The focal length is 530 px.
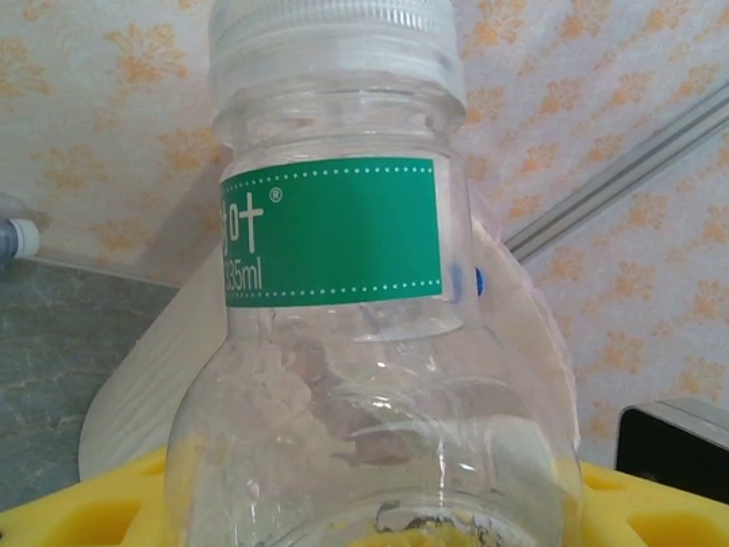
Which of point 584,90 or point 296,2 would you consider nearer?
point 296,2

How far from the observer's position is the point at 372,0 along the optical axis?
8.3 centimetres

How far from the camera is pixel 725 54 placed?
58.7 centimetres

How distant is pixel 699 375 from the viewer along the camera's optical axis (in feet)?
1.997

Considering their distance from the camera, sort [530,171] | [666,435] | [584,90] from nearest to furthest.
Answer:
[666,435], [584,90], [530,171]

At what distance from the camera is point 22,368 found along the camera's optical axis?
0.419m

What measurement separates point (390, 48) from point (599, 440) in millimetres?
702

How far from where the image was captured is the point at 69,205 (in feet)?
1.545

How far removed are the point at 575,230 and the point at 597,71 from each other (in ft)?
0.829

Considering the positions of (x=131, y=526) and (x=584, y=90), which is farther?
(x=584, y=90)

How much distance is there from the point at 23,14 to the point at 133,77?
0.242 feet

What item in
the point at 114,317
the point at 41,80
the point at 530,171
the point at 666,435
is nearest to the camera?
the point at 666,435

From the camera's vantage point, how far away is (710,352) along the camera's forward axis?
60.6 cm

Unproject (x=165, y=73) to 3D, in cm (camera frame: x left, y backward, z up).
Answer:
(14.8, -39.9, 14.8)

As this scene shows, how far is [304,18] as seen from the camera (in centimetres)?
8.2

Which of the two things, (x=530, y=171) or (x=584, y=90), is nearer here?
(x=584, y=90)

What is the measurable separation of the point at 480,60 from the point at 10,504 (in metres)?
0.508

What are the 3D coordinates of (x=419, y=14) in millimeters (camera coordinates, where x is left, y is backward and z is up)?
(-9, -85, 42)

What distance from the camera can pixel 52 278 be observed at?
0.482 metres

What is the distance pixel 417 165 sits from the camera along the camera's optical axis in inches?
3.18

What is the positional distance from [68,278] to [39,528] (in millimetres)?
490

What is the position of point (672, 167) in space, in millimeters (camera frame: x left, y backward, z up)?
(-399, -673, 137)

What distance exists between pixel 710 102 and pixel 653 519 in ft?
2.387
